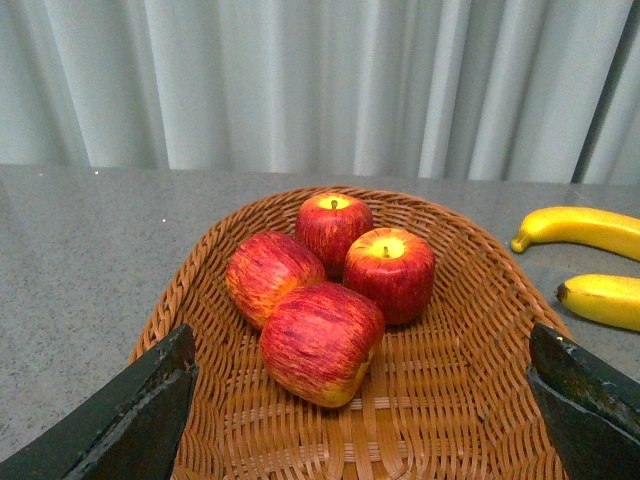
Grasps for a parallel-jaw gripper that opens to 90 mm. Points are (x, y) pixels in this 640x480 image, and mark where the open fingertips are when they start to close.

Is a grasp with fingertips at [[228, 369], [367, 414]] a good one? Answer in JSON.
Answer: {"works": false, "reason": "misses"}

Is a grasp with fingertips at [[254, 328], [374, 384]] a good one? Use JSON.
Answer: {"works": true}

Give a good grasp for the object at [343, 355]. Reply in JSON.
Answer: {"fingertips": [[247, 338], [396, 343]]}

